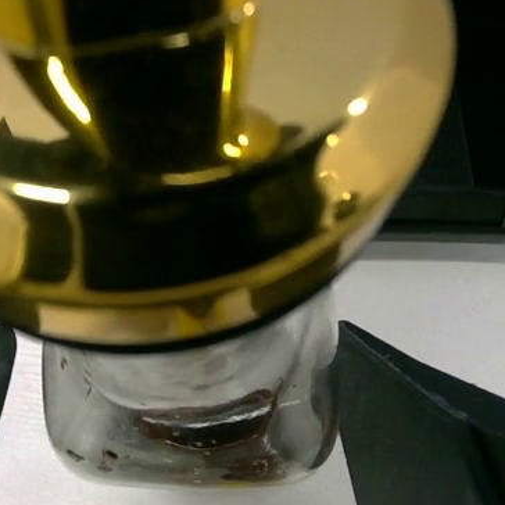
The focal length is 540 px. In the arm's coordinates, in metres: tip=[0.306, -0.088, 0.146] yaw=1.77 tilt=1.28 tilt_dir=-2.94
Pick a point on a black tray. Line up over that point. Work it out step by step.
Black tray: pixel (486, 178)
Where the gripper would land: (182, 404)
Gap right in the image ≈ 0.164 m
Gap up in the image ≈ 0.116 m
Image right, in the arm's axes = (cos(yaw), sin(yaw)) = (cos(1.77), sin(1.77)) = (-0.198, 0.980)
Image up, in the arm's axes = (-sin(yaw), cos(yaw)) = (-0.980, -0.198)
Move = gap right * image right + gap up * image up = 0.164 * (-0.198, 0.980) + 0.116 * (-0.980, -0.198) = (-0.146, 0.138) m
Target = tip + move = (0.306, -0.088) + (-0.146, 0.138) = (0.160, 0.050) m
Length of the move = sqrt((-0.146)^2 + 0.138^2) = 0.201 m
Lined up before moving (within 0.02 m)? 0.201 >= 0.02, so no
